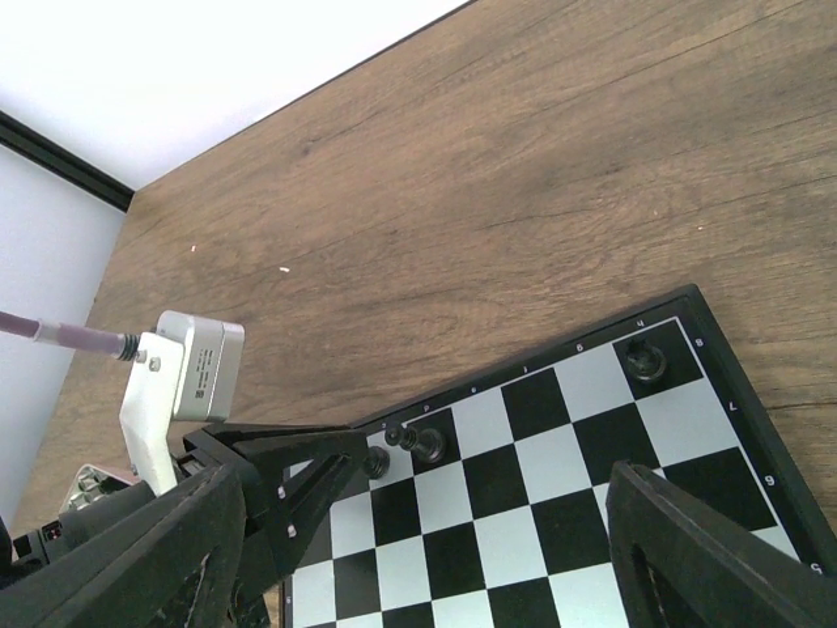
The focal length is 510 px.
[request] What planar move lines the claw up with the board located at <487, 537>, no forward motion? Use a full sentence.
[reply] Before approaching the board, the arm must first move 1.3 inches to the right and 5.3 inches down.
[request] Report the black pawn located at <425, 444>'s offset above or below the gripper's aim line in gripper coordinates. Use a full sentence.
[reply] The up/down move of the end effector in its own frame that lines it up with the black pawn located at <425, 444> is 4.4 inches down.
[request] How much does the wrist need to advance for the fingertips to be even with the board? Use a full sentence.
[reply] In the gripper's forward direction, the gap from the tips to the board measures 4.3 inches.
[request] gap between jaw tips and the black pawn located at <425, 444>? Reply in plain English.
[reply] Distance from the fingertips to the black pawn located at <425, 444>: 7.4 inches.
